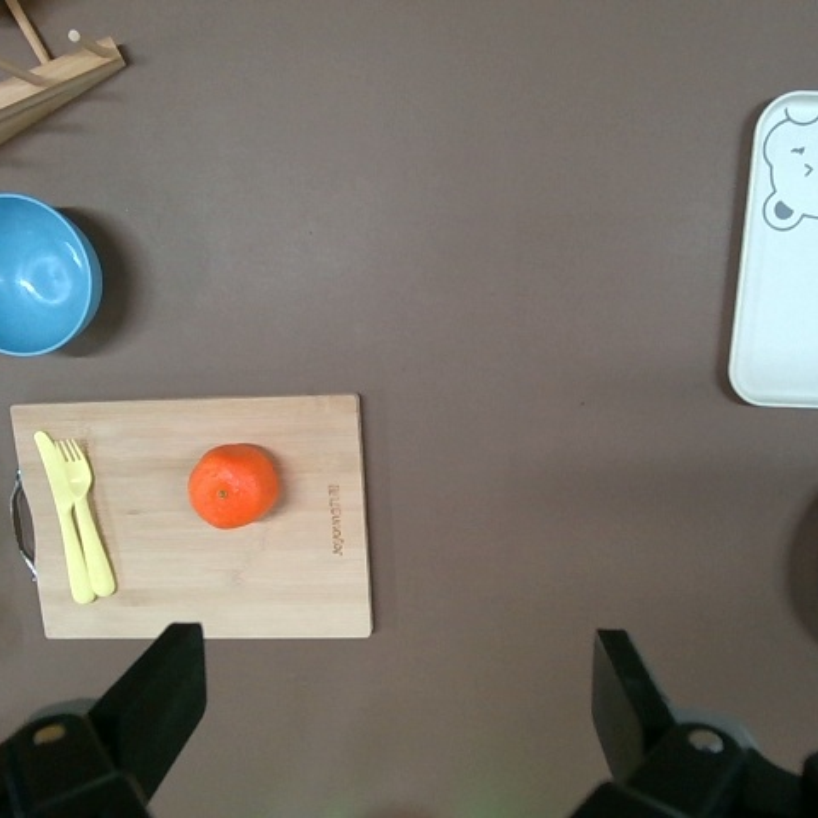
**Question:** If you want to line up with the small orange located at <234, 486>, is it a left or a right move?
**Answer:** left

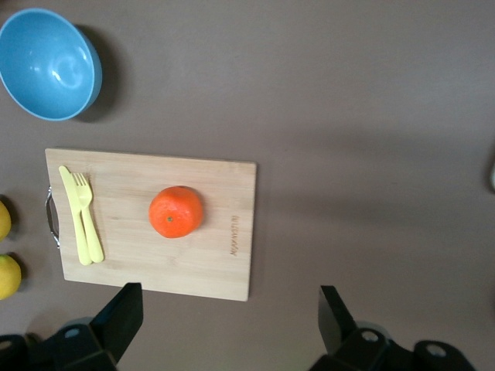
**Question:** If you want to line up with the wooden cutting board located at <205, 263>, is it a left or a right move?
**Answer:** left

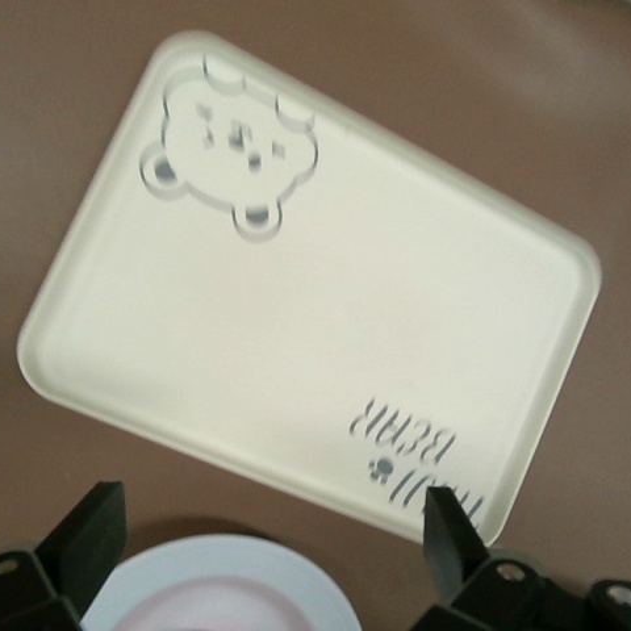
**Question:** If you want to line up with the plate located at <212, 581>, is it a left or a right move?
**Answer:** left

